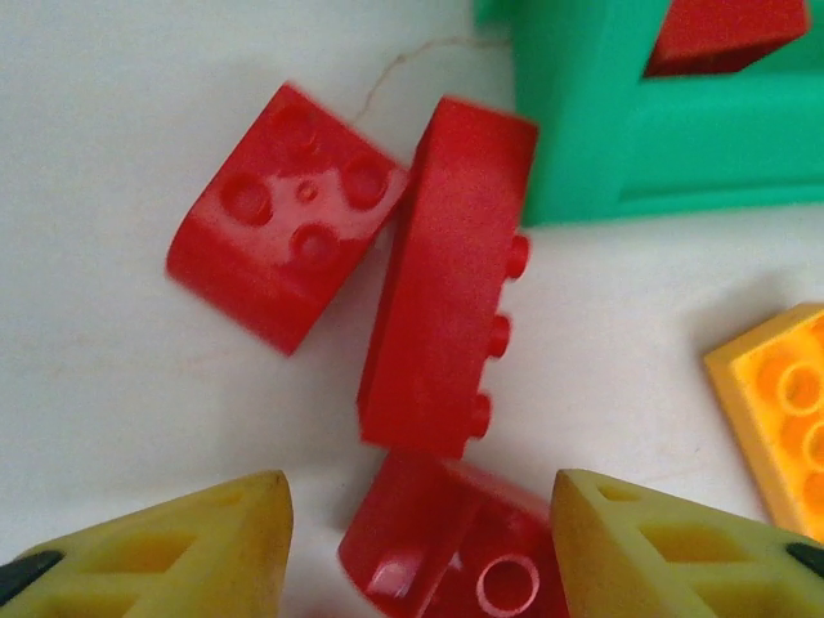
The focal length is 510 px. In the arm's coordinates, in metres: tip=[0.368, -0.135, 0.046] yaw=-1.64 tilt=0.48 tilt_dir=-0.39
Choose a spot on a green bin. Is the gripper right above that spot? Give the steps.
Green bin: pixel (580, 142)
Going straight down, the gripper lands at: (412, 478)
Gap right in the picture ≈ 0.024 m
Gap up in the picture ≈ 0.061 m
Picture right, in the arm's axes = (cos(yaw), sin(yaw)) = (cos(-1.64), sin(-1.64)) = (-0.069, -0.998)
Picture up, in the arm's axes = (-sin(yaw), cos(yaw)) = (0.998, -0.069)
Move = gap right × picture right + gap up × picture up = 0.024 × (-0.069, -0.998) + 0.061 × (0.998, -0.069) = (0.059, -0.028) m
Goal = tip + move = (0.368, -0.135) + (0.059, -0.028) = (0.427, -0.163) m
Length of the move = √(0.059² + (-0.028)²) = 0.065 m
Lined up (within 0.02 m)? 0.065 ≥ 0.02, so no
